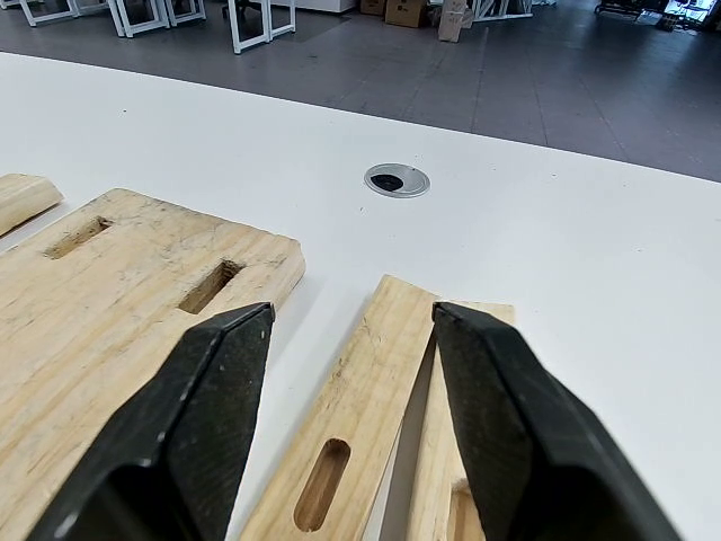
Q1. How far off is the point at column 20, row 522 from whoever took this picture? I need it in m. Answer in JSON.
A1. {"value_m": 0.100}

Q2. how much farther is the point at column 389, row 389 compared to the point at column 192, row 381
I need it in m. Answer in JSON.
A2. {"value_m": 0.084}

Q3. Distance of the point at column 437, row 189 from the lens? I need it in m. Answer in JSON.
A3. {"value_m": 0.302}

